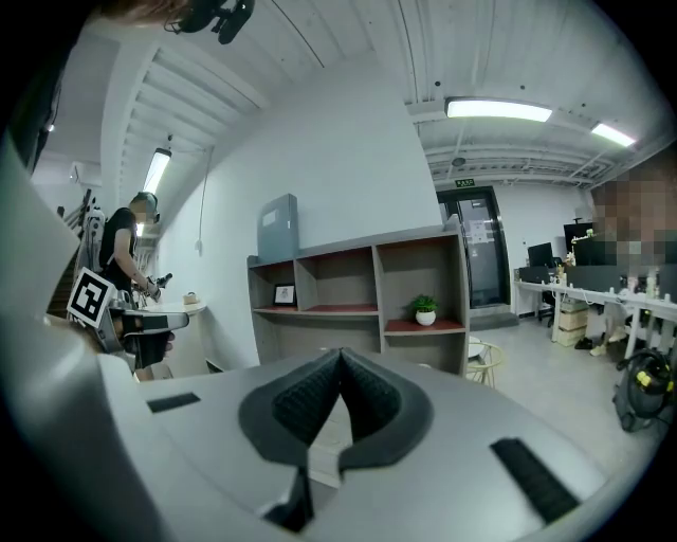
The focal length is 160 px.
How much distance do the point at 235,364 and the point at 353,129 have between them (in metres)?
1.846

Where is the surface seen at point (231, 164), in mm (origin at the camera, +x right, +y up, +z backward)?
(-1023, 973, -1137)

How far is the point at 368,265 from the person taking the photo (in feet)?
2.030

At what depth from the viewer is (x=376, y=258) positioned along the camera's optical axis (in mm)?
479

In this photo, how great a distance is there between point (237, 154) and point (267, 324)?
149.3 cm

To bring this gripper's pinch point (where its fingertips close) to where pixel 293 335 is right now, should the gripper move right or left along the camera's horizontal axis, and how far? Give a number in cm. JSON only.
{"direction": "left", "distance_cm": 24.7}

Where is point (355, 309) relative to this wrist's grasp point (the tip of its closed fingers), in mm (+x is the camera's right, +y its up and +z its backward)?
(55, -86, -444)

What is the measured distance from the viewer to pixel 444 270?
0.502 metres

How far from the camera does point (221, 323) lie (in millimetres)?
1133

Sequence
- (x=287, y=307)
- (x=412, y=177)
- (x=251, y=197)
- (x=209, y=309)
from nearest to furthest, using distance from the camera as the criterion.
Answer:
(x=412, y=177)
(x=287, y=307)
(x=251, y=197)
(x=209, y=309)

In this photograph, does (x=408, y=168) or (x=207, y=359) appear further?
(x=207, y=359)

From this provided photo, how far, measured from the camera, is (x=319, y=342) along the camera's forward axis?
719mm

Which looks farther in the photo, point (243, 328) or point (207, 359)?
point (207, 359)

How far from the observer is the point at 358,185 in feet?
2.139

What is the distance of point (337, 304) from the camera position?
0.676 m

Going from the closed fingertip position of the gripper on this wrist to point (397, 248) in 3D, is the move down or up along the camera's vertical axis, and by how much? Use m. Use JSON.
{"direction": "up", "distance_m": 0.130}

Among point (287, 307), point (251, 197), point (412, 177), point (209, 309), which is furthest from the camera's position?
point (209, 309)

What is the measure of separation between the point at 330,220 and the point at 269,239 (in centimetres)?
31.8

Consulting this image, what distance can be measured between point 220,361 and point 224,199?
151.0cm

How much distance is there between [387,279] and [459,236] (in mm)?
285

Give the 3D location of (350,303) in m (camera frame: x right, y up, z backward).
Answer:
(0.035, -0.138, -0.653)

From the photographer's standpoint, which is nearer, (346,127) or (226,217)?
(346,127)

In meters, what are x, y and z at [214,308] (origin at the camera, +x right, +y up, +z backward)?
(-1.144, -0.344, -1.184)

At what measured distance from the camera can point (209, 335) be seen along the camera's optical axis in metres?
1.251

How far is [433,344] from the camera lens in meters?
0.505

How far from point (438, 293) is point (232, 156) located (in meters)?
1.922

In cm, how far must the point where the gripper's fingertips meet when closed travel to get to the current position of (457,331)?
46.9
